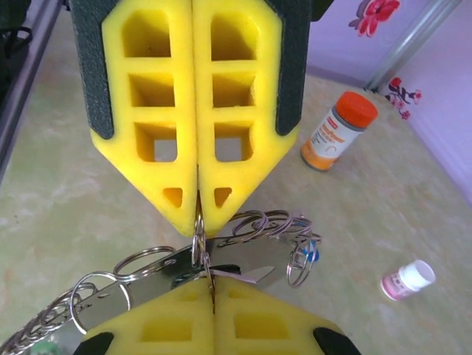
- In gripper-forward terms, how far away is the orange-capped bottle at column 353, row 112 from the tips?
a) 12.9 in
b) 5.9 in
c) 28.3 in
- a
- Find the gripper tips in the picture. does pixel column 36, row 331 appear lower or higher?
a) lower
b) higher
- a
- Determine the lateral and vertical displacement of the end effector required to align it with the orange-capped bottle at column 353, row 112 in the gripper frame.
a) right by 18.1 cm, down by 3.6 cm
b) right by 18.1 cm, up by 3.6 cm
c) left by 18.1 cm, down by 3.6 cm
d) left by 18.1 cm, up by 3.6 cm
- a
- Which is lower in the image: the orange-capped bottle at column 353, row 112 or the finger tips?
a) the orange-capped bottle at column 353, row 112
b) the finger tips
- b
